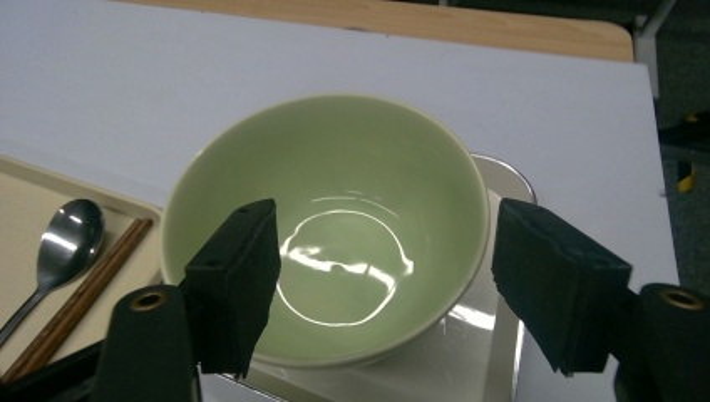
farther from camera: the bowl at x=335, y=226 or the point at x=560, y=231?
The bowl at x=335, y=226 lies farther out.
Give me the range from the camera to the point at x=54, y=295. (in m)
Somewhere near 0.194 meters.
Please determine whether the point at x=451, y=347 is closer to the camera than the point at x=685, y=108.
Yep.
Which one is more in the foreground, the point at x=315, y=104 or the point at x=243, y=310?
The point at x=243, y=310.
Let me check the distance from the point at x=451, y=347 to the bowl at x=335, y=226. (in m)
I'd say 0.079 meters.
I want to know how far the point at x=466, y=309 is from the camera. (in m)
It's 0.174 meters away.
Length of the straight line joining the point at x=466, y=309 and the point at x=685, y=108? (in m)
The distance is about 1.484 meters.
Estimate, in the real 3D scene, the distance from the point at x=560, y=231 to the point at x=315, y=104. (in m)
Best guess: 0.125 meters.
